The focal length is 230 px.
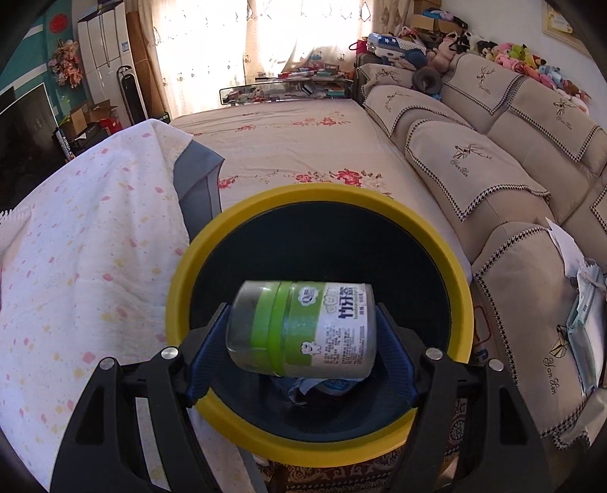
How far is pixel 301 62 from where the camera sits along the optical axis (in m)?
1.852

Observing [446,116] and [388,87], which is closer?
[446,116]

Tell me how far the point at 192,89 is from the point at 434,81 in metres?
2.342

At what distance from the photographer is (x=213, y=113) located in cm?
177.8

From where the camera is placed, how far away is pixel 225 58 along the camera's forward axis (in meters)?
1.722

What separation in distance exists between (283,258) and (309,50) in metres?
2.546

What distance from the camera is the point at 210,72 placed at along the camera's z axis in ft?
5.890

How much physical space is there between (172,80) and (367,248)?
2.779 metres

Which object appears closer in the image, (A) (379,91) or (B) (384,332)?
(B) (384,332)

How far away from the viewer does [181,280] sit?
15.9 centimetres

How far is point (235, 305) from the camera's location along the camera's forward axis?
10.6 centimetres

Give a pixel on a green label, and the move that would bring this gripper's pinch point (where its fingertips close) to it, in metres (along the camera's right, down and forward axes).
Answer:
(304, 328), offset (0.000, -0.002, -0.033)

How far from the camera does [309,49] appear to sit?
175.1 cm

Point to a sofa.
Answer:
[512, 171]

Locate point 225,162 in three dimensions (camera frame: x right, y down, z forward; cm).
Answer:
(-40.4, -45.8, 114.3)

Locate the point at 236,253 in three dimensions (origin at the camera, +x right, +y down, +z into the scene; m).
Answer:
(-0.061, 0.005, 0.214)

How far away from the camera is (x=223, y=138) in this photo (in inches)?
53.07

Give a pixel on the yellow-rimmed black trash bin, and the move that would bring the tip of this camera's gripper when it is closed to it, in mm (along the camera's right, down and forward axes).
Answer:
(319, 201), offset (16, -82, 95)

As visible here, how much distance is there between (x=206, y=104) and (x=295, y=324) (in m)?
2.714

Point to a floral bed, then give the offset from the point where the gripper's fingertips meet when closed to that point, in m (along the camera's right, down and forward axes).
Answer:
(288,144), offset (-0.073, -0.626, 1.107)

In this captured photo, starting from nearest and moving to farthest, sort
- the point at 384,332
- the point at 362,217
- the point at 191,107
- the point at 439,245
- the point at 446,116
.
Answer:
the point at 384,332
the point at 439,245
the point at 362,217
the point at 446,116
the point at 191,107
